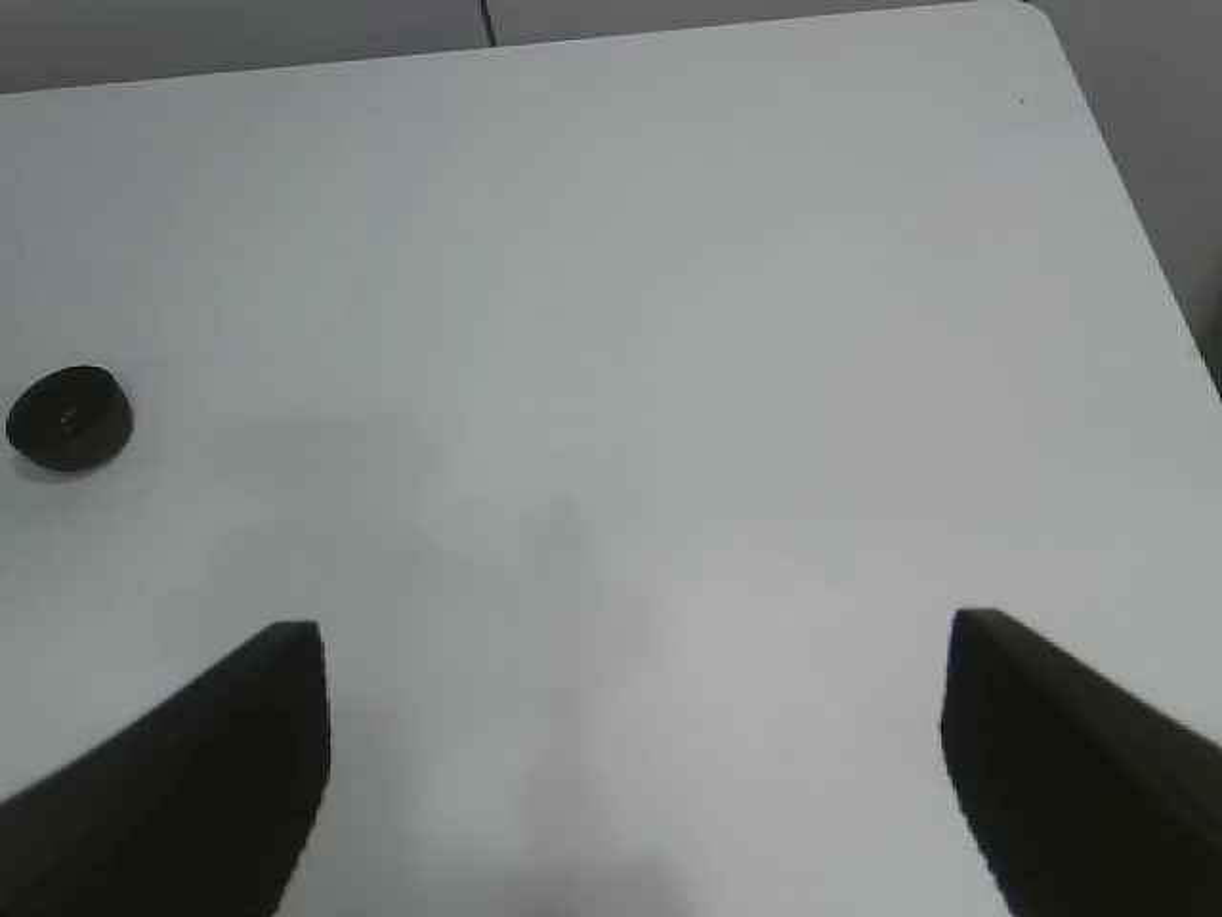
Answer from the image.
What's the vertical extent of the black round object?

0.8 inches

